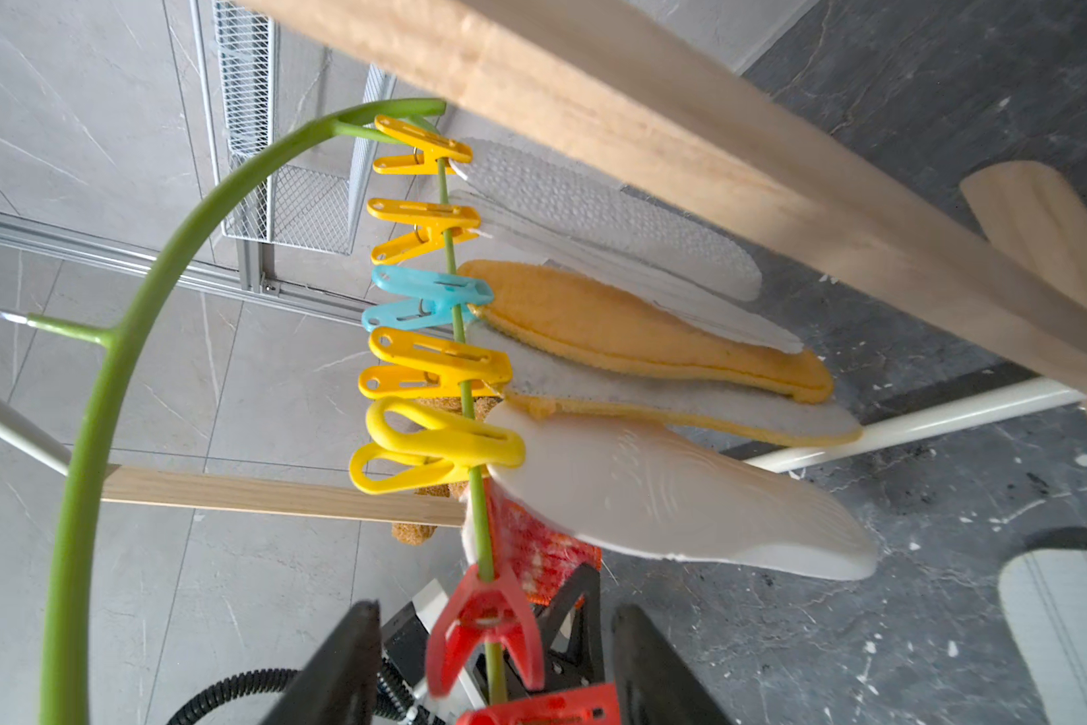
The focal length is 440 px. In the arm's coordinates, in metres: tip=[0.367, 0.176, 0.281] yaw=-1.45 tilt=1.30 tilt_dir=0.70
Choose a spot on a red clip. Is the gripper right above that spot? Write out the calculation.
Red clip: pixel (487, 613)
Going straight down, the gripper lands at: (1035, 626)
Offset right in the image ≈ -0.045 m
Offset up in the image ≈ 0.002 m
Image right, in the arm's axes = (cos(yaw), sin(yaw)) = (cos(-1.45), sin(-1.45)) = (0.121, -0.993)
Image up, in the arm's axes = (-sin(yaw), cos(yaw)) = (0.993, 0.121)
Move = offset right × image right + offset up × image up = -0.045 × (0.121, -0.993) + 0.002 × (0.993, 0.121) = (-0.003, 0.045) m
New position = tip + move = (0.367, 0.176) + (-0.003, 0.045) = (0.364, 0.221) m
Length of the move = √((-0.003)² + 0.045²) = 0.045 m
Lined up (within 0.02 m)? 0.045 ≥ 0.02, so no
